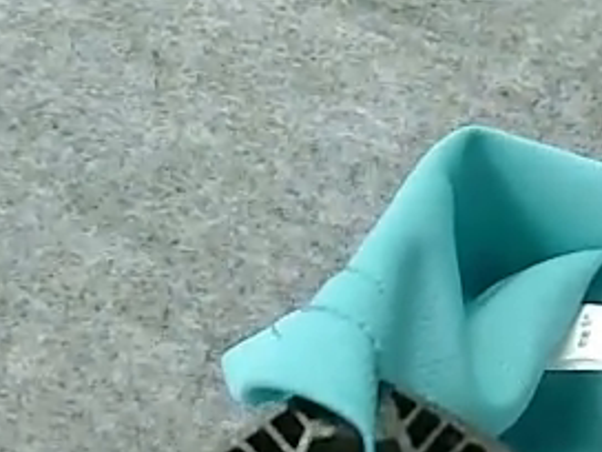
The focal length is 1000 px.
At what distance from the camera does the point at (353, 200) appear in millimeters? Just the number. 231
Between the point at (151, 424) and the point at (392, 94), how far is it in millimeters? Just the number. 94
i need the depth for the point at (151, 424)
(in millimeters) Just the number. 216
